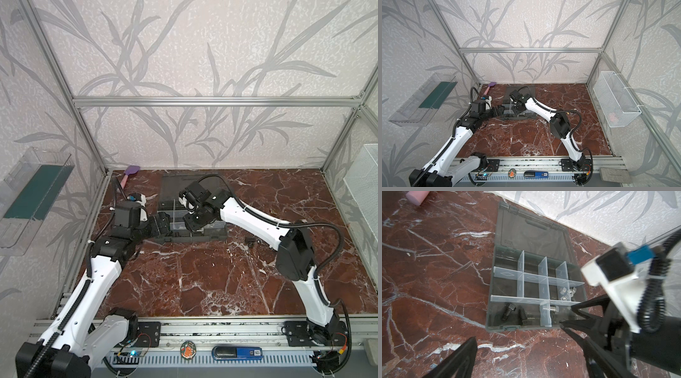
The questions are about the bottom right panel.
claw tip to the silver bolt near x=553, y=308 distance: 23.3 cm.
